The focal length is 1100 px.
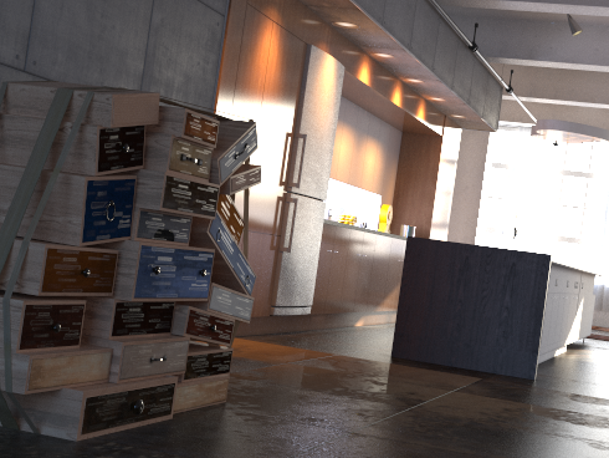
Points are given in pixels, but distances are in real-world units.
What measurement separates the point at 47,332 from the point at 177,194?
0.83m

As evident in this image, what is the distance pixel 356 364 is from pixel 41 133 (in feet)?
13.8

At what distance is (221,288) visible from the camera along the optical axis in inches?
198

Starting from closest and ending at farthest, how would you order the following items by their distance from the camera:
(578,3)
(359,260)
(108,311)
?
(108,311)
(578,3)
(359,260)

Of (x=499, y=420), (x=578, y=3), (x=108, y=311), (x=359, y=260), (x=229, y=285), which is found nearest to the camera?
(x=108, y=311)

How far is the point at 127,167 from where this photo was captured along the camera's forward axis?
4.18 meters

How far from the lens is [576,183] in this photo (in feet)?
71.6

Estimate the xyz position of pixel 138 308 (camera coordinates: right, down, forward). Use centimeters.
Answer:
(-65, 31, 437)

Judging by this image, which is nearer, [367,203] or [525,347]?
[525,347]

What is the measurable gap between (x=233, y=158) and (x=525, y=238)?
17.7 meters

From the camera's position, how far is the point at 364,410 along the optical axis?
18.0 feet

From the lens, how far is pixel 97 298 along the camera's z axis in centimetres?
421

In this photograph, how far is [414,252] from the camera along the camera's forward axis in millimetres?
8665

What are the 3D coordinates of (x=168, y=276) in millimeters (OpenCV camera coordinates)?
(-548, 193, 4479)

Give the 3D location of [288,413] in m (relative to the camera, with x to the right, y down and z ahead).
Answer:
(-0.07, 0.84, 5.05)

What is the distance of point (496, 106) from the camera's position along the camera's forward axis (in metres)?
14.9

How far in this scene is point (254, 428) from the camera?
14.9 ft

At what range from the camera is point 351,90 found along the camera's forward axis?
37.3 ft

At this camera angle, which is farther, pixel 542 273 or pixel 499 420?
pixel 542 273

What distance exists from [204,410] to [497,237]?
18.0 meters

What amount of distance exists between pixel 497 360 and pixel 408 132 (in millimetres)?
6410

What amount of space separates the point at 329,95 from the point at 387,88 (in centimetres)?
205

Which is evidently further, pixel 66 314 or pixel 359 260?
pixel 359 260
